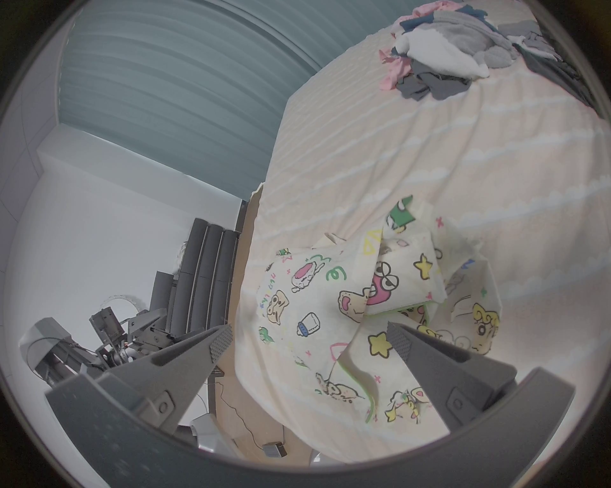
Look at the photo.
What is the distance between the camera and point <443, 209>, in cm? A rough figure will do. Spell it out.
fifteen centimetres
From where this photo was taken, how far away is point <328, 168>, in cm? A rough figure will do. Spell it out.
thirty-three centimetres
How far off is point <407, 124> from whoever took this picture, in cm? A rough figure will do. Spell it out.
twenty-one centimetres
